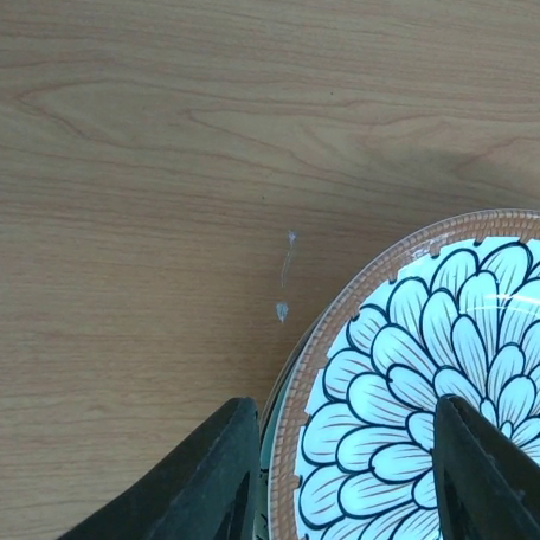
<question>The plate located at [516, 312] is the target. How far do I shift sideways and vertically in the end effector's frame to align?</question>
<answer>Go 80 mm right and 41 mm down.</answer>
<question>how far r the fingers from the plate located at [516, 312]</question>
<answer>Estimated at 144 mm.</answer>
